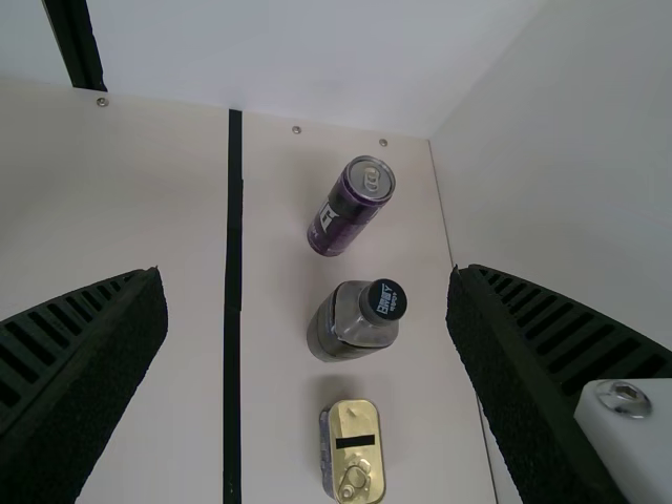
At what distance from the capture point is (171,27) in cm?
46.1

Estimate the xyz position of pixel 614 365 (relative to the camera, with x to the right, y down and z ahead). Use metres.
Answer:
(0.049, 0.020, 0.072)

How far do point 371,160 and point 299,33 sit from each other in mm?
186

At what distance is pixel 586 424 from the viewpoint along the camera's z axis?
0.203 feet

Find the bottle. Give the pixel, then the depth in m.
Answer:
(338, 327), 0.387 m

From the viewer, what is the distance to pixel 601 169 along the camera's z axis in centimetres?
39.6

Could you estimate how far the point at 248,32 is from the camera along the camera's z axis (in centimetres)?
47.5

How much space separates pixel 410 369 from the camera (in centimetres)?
52.2

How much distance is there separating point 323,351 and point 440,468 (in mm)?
207

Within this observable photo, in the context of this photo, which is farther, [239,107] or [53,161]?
[239,107]

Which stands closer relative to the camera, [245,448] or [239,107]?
[245,448]

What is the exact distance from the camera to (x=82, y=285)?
439 mm

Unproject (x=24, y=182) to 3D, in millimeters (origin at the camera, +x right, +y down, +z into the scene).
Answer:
(-352, -78, 460)

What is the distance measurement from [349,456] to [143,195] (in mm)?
378

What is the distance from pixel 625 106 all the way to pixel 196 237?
0.466 m

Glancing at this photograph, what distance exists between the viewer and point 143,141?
524 mm

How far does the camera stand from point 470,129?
23.10 inches
